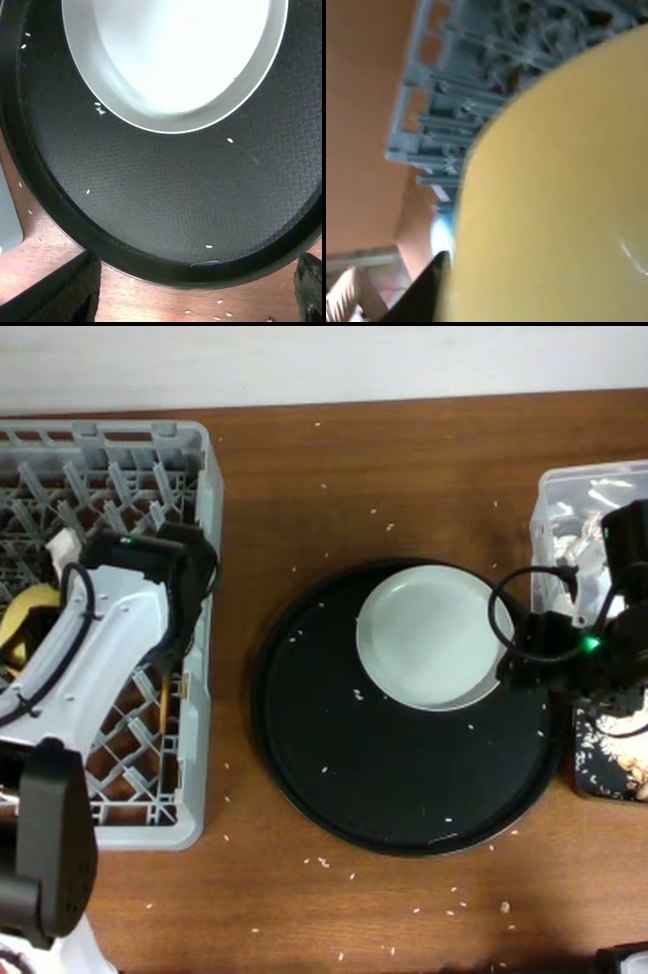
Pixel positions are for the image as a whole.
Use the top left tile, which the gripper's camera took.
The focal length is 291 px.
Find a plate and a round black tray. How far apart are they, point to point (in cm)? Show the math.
Plate: at (172, 54), depth: about 24.7 cm
Round black tray: at (180, 206), depth: about 29.4 cm
Difference in the image plane: about 13.7 cm
Depth difference = 29.4 - 24.7 = 4.7 cm
Straight-line distance = sqrt(difference in the image plane^2 + depth difference^2) = sqrt(13.7^2 + 4.7^2) = 14.5 cm
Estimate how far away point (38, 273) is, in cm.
41.3
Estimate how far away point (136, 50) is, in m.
0.256
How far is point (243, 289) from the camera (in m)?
0.300
